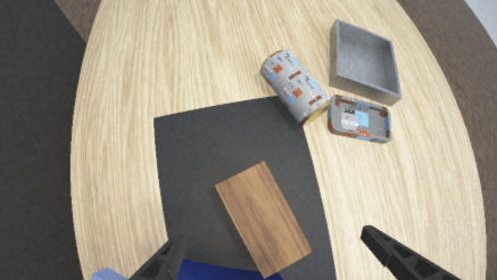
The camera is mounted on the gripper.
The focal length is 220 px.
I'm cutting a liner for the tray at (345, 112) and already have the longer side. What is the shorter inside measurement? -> roughly 0.058 metres
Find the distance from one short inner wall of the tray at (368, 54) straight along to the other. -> roughly 0.149 metres
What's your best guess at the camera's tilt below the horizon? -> roughly 72 deg
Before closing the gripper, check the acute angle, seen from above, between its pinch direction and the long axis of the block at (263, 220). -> roughly 63 deg
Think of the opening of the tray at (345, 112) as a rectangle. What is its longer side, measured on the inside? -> roughly 0.119 metres
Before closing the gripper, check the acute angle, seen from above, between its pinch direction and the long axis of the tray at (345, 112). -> roughly 9 deg
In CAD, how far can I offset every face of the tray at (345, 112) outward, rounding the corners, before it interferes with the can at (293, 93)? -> roughly 0.011 metres
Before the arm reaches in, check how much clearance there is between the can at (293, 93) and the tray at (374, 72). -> roughly 0.049 metres
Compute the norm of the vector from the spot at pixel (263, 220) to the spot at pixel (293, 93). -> roughly 0.189 metres
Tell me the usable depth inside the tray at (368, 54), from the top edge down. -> roughly 0.033 metres
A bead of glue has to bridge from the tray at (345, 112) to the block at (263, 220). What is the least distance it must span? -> roughly 0.143 metres
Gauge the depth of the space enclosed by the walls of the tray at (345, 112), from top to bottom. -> roughly 0.012 metres
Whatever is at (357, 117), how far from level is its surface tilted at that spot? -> roughly 0 deg
